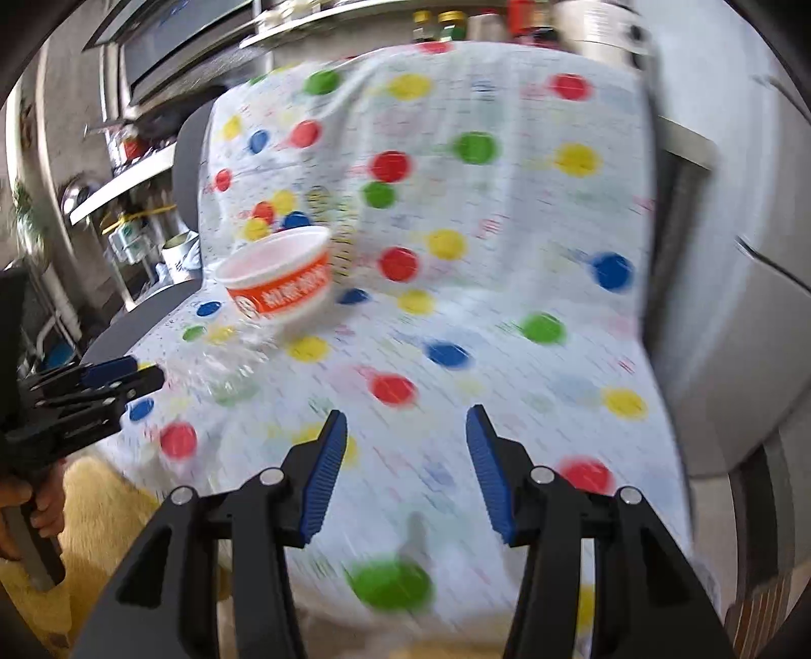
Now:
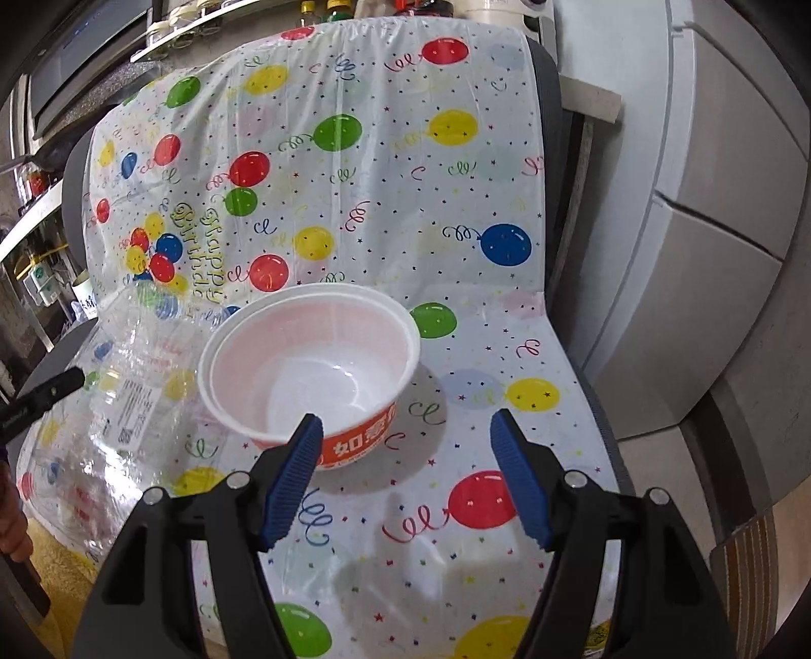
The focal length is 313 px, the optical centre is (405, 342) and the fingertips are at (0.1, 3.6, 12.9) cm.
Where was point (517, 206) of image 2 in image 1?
[626, 239]
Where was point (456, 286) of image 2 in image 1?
[568, 302]
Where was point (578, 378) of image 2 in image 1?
[663, 398]
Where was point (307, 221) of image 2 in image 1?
[441, 223]
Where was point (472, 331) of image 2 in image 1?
[577, 343]
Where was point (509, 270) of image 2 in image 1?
[613, 296]
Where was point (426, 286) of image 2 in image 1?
[542, 298]
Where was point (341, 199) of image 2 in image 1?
[474, 209]
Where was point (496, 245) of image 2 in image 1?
[605, 271]
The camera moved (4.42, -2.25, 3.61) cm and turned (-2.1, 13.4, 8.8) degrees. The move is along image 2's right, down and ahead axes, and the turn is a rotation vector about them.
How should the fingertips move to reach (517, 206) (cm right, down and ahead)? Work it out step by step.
In image 1: (626, 239)
Lens distortion: too large to triangulate
Estimated depth ≈ 28.6 cm
Right of the camera ≈ 11.6 cm
Down from the camera ≈ -13.9 cm
From the fingertips = (right, down, depth) − fingertips = (11.6, -13.9, 28.6) − (0.1, 3.6, 12.9) = (11.5, -17.5, 15.7) cm
Between the fingers? no
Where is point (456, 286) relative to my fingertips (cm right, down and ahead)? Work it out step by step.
In image 1: (568, 302)
Lens distortion: too large to triangulate
Estimated depth ≈ 32.2 cm
Right of the camera ≈ 5.4 cm
Down from the camera ≈ -5.9 cm
From the fingertips = (right, down, depth) − fingertips = (5.4, -5.9, 32.2) − (0.1, 3.6, 12.9) = (5.3, -9.5, 19.3) cm
Between the fingers? no
